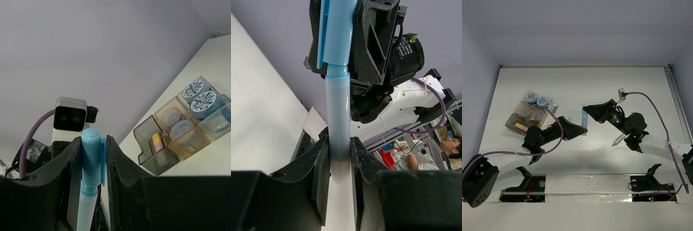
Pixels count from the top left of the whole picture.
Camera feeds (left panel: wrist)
What distance separates the amber box seen at (187, 132) from the orange stick seen at (158, 141)?
(a) 13.7 centimetres (b) 9.4 centimetres (c) 6.4 centimetres (d) 20.1 centimetres
(a) 13.7 centimetres
The amber box seen at (187, 132) is less than 30 centimetres from camera, true?
(a) No (b) Yes
(a) No
Which is nearer to the camera, would you say: the orange stick seen at (158, 141) or point (74, 131)?
(a) the orange stick seen at (158, 141) (b) point (74, 131)
(b) point (74, 131)
